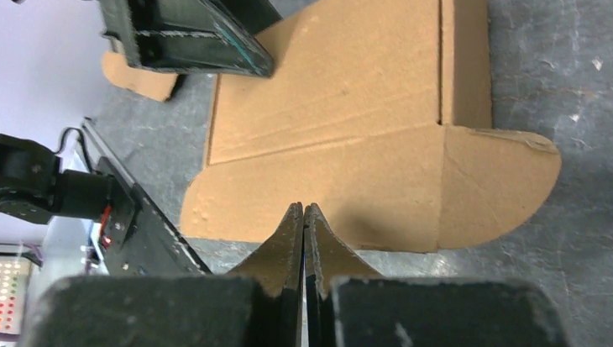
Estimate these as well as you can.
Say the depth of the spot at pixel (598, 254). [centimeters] I'd estimate 14.0 centimeters.
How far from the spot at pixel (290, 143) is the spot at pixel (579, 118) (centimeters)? About 13.4 centimeters, straight-line.
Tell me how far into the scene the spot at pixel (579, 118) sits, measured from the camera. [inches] 6.0 inches from the camera.
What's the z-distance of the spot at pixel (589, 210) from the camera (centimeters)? The camera is 14.5 centimeters from the spot at pixel (589, 210).
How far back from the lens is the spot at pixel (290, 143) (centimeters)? The depth is 20.0 centimeters.
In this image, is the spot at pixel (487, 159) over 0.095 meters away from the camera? Yes.
